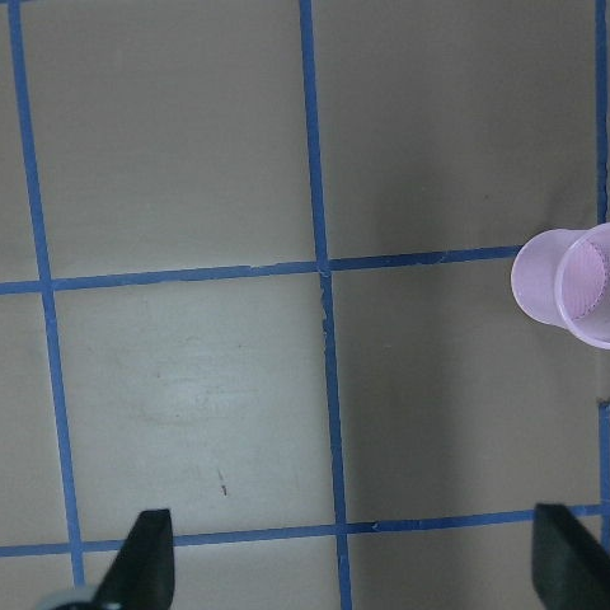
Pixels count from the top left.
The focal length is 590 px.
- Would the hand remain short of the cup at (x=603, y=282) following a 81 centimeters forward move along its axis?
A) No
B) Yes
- A) No
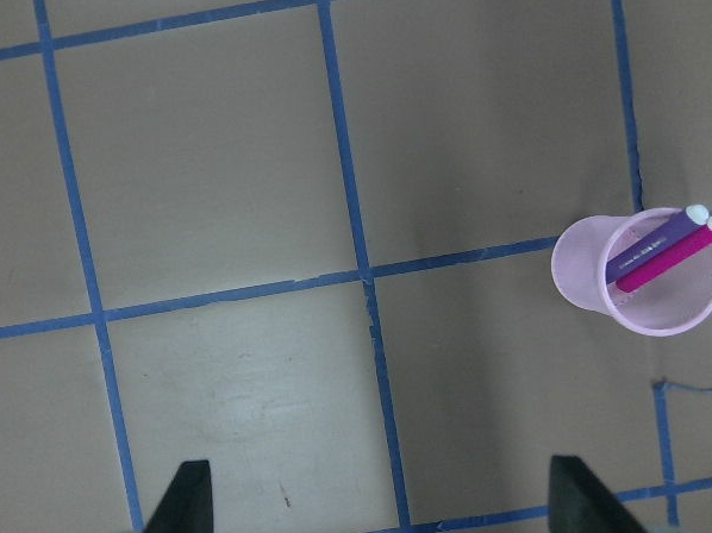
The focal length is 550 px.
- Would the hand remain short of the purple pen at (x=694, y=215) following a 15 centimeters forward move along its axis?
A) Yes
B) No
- A) Yes
